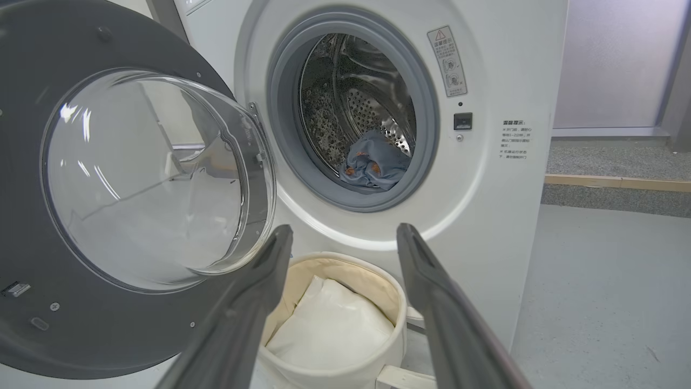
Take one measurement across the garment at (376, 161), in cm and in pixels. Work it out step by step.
True span ≈ 10.9 cm
Edges: (364, 186), (388, 140)
Span in pixels = √((388 − 364)² + (186 − 140)²) = 52 px
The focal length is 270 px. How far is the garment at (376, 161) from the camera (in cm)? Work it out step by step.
Distance from the camera = focal length × true span / span in pixels = 270 × 10.9 / 52 = 56.6 cm
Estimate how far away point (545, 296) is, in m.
0.62
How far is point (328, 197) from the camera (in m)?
0.57
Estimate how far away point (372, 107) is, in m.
0.79
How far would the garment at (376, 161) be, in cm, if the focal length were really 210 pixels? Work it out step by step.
Distance from the camera = focal length × true span / span in pixels = 210 × 10.9 / 52 = 44.0 cm
